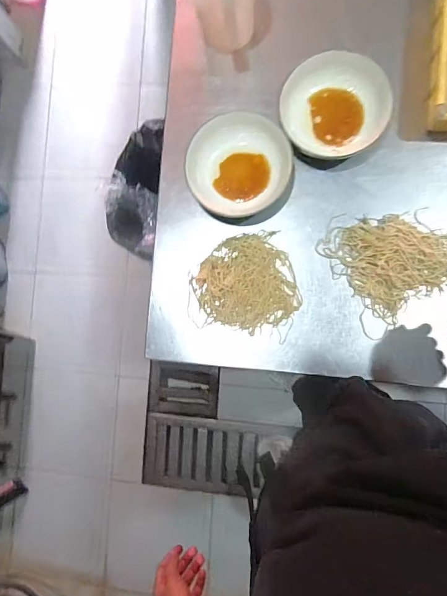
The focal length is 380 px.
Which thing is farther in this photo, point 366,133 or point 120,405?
point 120,405

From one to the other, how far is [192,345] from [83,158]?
1.175 m

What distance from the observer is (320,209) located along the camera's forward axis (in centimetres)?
66.8

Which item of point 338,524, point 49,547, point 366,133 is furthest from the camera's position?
point 49,547

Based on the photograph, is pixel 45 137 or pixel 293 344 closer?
pixel 293 344

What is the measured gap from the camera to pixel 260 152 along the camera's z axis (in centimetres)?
63.2

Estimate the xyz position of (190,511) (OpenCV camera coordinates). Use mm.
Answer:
(-126, 791, 1406)

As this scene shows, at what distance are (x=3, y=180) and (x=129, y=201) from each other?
0.839 meters

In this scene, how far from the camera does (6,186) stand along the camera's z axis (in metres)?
1.565

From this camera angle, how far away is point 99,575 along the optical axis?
1.356 m

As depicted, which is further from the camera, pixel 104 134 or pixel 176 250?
pixel 104 134

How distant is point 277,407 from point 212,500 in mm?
422

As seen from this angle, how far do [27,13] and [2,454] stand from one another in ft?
6.098

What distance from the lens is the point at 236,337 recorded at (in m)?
0.656

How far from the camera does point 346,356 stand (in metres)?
0.634

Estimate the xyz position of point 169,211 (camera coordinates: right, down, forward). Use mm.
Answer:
(-97, -154, 671)

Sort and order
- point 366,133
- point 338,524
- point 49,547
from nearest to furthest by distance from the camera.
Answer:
point 338,524, point 366,133, point 49,547

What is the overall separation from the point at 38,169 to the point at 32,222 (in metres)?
0.226

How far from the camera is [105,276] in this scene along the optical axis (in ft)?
5.048

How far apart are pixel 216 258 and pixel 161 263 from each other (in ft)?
0.338

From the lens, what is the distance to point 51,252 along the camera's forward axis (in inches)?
61.26

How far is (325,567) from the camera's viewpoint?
0.359 m

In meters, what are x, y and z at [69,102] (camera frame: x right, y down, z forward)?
(-0.622, -0.789, 1.510)
